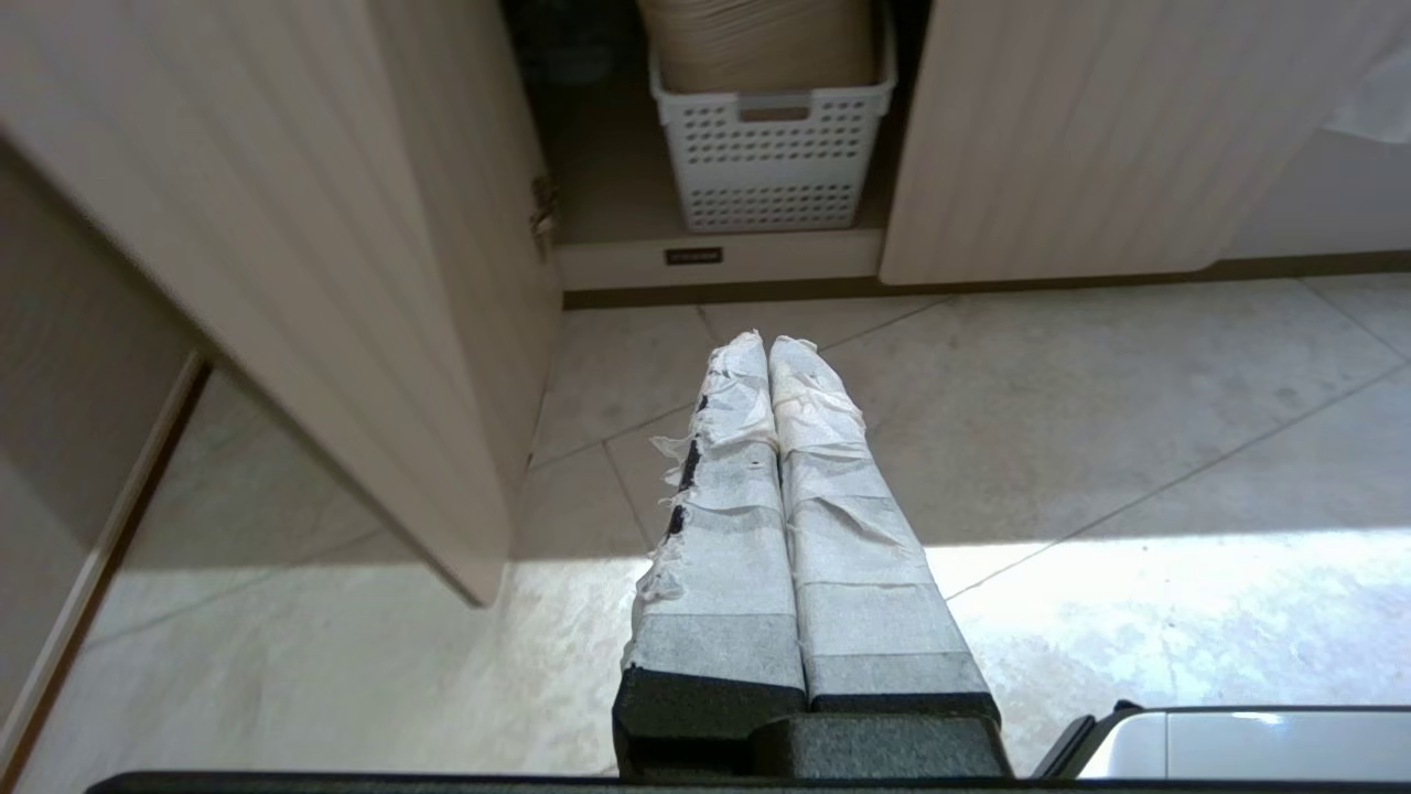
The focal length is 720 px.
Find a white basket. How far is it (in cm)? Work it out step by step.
Position in the image: (772, 172)
Opposite edges: (670, 151), (879, 121)
Span in the image = √((879 - 670)² + (151 - 121)²) = 211 px
Real span ≈ 23.7 cm
Distance from the camera = focal length · real span / span in the image = 720 · 23.7 / 211 = 80.9 cm
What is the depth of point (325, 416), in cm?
45.6
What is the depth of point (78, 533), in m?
0.75
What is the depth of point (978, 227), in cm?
82.8
